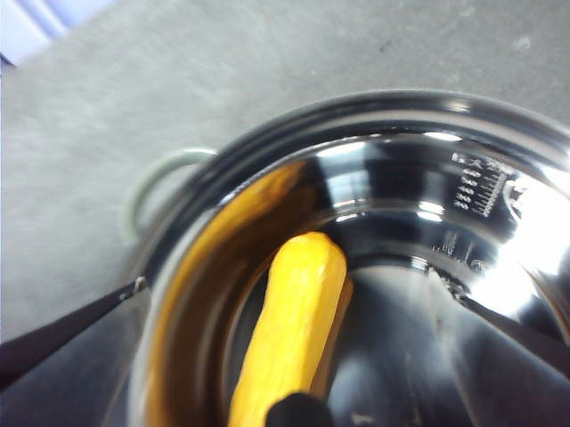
- Give the pixel coordinates of the yellow corn.
- x=298, y=321
